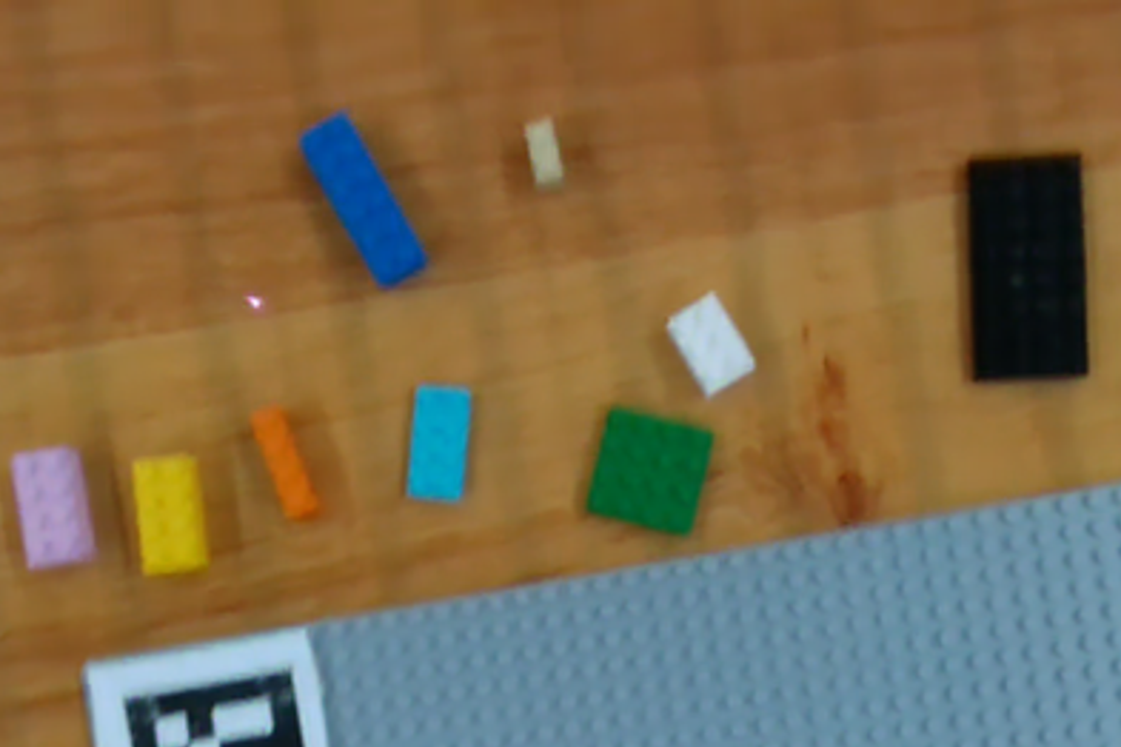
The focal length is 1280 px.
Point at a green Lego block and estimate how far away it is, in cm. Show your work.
Position in the image: (657, 451)
Opposite edges: (600, 459), (702, 484)
Size in pixels = √((702 - 600)² + (484 - 459)²) = 105 px
Actual size ≈ 3.0 cm
Depth = focal length × actual size / size in pixels = 1280 × 3.0 / 105 = 36.6 cm
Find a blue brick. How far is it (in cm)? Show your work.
Position in the image: (363, 203)
Opposite edges: (319, 123), (405, 277)
Size in pixels = √((405 - 319)² + (277 - 123)²) = 176 px
Actual size ≈ 4.9 cm
Depth = focal length × actual size / size in pixels = 1280 × 4.9 / 176 = 35.6 cm
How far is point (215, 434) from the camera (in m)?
0.375
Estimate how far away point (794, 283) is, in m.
0.371
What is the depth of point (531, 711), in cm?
36.9
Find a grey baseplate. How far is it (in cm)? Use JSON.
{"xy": [891, 699], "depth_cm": 36.6}
